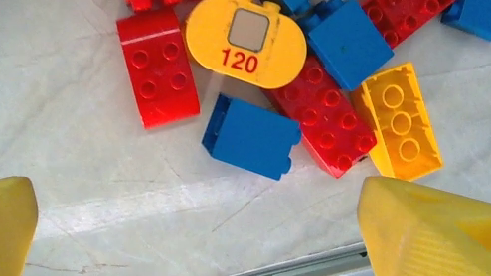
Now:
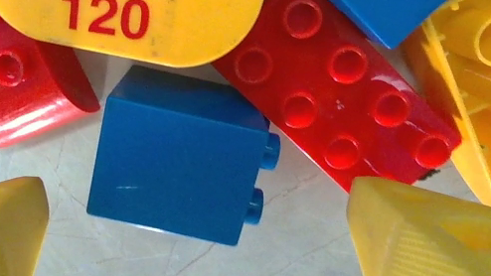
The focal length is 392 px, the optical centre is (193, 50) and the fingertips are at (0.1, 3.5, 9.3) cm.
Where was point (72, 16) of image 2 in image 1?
[224, 59]
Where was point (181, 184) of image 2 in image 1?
[258, 144]
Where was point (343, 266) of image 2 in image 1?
[315, 223]
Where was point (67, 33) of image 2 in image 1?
[221, 66]
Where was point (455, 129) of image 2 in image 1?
[374, 136]
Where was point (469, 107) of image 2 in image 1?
[380, 126]
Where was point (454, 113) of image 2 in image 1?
[374, 128]
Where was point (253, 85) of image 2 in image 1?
[290, 102]
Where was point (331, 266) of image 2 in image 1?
[308, 223]
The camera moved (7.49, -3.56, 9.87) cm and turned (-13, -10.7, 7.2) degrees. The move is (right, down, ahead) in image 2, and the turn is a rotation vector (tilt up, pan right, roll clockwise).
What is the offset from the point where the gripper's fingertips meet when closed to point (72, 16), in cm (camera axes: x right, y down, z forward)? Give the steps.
Same point in image 1: (224, 59)
Lens distortion: small
With the camera's turn undone = (224, 59) rotated by (13, 10.7, -7.2) degrees = (296, -41)
Disparity in x = 296 - 72 = 224 px
Pixels from centre = 296 - 193 = 103 px
Depth = (focal length × move right - pixels from centre × move ahead) / disparity = (392 × 7.49 - 103 × 9.87) / 224 = (2936.08 - 1016.61) / 224 = 1919.47 / 224 = 8.6 cm
Right of the camera = (x - centre x) × depth / focal length = (72 - 193) × 8.6 / 392 = -2.7 cm
Down from the camera = (y - centre y) × depth / focal length = (16 - 50) × 8.6 / 392 = -0.7 cm
From the fingertips = (right, down, depth) - fingertips = (-2.7, -0.7, 8.6) - (0.1, 3.5, 9.3) = (-2.8, -4.2, -0.7) cm
Is that point where the fingertips would close? no
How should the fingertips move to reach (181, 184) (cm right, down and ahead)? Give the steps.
Same point in image 1: (258, 144)
Lens distortion: small
With the camera's turn undone = (258, 144) rotated by (13, 10.7, -7.2) degrees = (340, 42)
Disparity in x = 340 - 181 = 159 px
Pixels from centre = 340 - 193 = 147 px
Depth = (focal length × move right - pixels from centre × move ahead) / disparity = (392 × 7.49 - 147 × 9.87) / 159 = (2936.08 - 1450.89) / 159 = 1485.19 / 159 = 9.3 cm
Right of the camera = (x - centre x) × depth / focal length = (181 - 193) × 9.3 / 392 = -0.3 cm
Down from the camera = (y - centre y) × depth / focal length = (184 - 50) × 9.3 / 392 = 3.2 cm
From the fingertips = (right, down, depth) - fingertips = (-0.3, 3.2, 9.3) - (0.1, 3.5, 9.3) = (-0.4, -0.3, 0.0) cm
Is that point where the fingertips would close? yes
